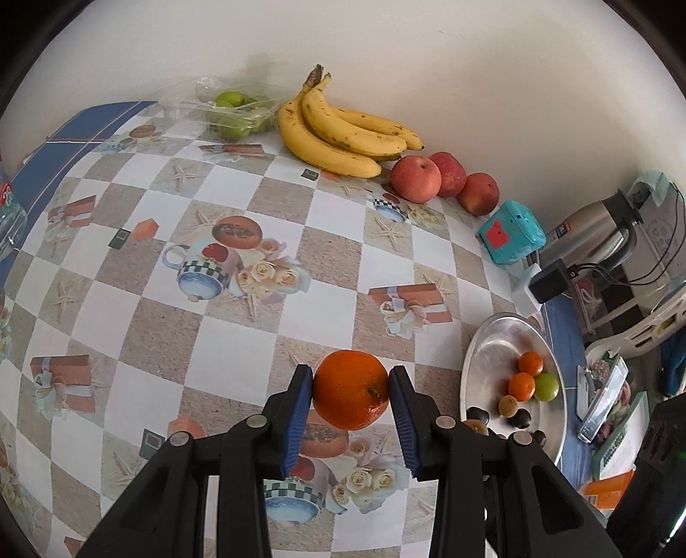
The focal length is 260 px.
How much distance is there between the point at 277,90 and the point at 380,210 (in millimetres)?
276

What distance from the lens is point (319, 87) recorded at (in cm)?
27.6

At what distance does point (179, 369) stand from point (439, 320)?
260mm

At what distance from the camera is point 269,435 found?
2.76 inches

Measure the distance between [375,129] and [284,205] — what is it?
0.19 m

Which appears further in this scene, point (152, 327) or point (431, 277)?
point (431, 277)

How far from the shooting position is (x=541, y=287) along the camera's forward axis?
319 mm

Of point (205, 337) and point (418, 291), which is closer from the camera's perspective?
point (205, 337)

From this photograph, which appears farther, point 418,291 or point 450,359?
point 418,291

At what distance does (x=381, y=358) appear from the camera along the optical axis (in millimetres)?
238

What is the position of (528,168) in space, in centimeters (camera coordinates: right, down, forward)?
(37.1, -27.5, 39.3)

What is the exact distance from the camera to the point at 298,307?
0.759ft

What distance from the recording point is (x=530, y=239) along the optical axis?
0.31 meters

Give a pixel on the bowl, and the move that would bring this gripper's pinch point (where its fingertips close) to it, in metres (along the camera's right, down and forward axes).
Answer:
(489, 344), offset (0.176, 0.017, 0.159)

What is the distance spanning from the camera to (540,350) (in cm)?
29.9

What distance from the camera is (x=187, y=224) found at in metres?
0.22

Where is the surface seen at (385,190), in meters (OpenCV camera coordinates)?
(0.055, -0.161, 0.354)

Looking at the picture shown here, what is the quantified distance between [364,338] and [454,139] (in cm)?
40.0
